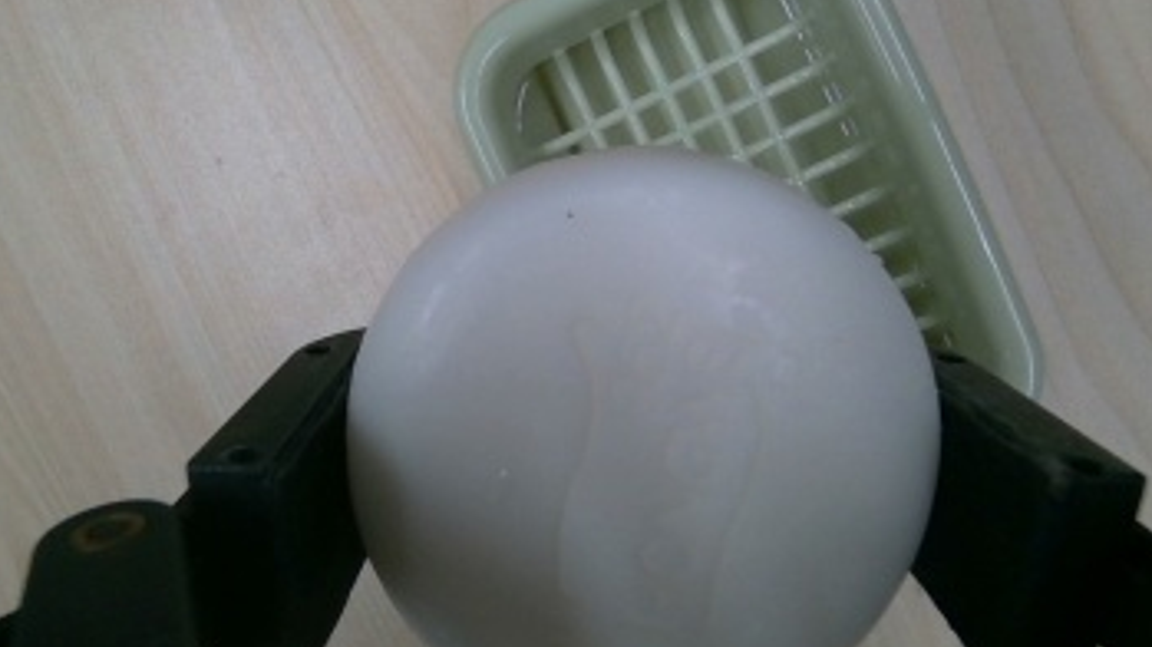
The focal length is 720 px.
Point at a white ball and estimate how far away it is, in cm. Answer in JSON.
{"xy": [645, 414], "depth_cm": 6.9}
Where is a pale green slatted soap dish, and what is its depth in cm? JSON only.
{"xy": [714, 44], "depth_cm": 15.2}
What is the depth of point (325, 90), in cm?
17.8
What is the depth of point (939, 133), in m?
0.14
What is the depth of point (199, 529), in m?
0.07
